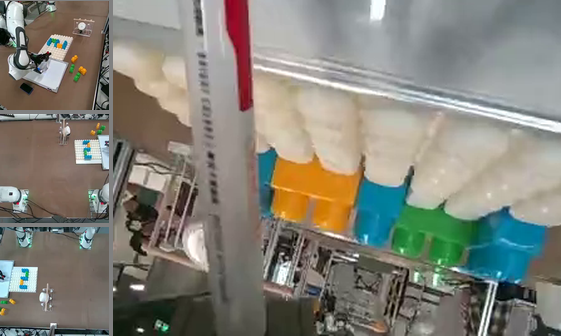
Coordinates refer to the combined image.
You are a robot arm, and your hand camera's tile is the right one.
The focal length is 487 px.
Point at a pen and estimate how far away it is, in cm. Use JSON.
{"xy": [214, 115], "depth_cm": 9.9}
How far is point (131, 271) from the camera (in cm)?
501.0
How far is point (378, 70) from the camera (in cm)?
17.6
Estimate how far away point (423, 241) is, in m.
0.40
